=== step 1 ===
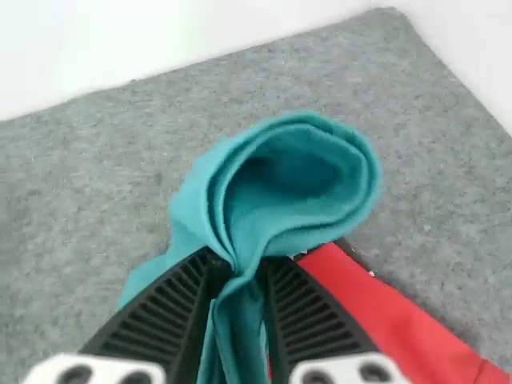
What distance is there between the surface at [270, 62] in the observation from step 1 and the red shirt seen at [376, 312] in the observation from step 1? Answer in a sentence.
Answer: Going straight from the surface at [270, 62] in the observation from step 1 to the red shirt seen at [376, 312] in the observation from step 1 covers 307 mm.
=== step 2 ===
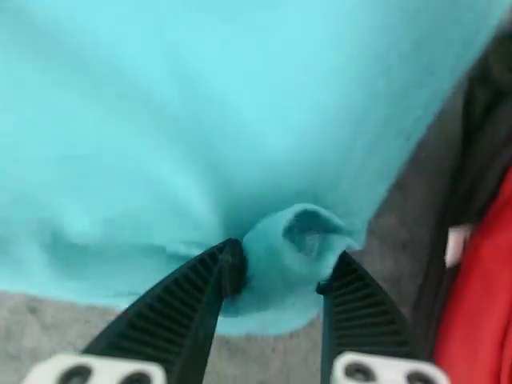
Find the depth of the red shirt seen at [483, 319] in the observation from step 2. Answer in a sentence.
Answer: From the lens, the red shirt seen at [483, 319] in the observation from step 2 is about 123 mm away.
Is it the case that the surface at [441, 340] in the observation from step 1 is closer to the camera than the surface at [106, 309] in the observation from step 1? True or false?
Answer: True.
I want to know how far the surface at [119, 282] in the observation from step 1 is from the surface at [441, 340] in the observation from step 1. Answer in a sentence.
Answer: The distance separating the surface at [119, 282] in the observation from step 1 and the surface at [441, 340] in the observation from step 1 is roughly 253 mm.
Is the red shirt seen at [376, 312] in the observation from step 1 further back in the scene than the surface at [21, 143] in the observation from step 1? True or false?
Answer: False.
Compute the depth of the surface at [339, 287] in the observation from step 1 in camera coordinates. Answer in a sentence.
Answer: By my estimate, the surface at [339, 287] in the observation from step 1 is 277 mm from the camera.
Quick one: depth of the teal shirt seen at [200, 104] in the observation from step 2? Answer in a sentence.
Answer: Seen from the camera, the teal shirt seen at [200, 104] in the observation from step 2 lies at a depth of 129 mm.
